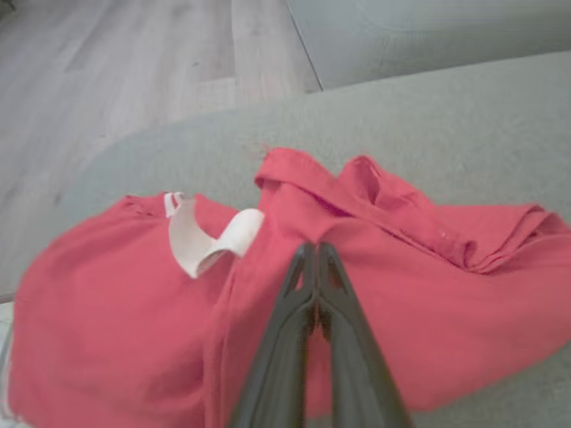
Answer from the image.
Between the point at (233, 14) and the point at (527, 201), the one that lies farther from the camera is the point at (233, 14).
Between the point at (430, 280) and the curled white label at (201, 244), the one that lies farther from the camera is the curled white label at (201, 244).
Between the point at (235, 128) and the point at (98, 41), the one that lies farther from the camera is the point at (98, 41).
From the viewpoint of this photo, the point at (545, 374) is 114mm away.
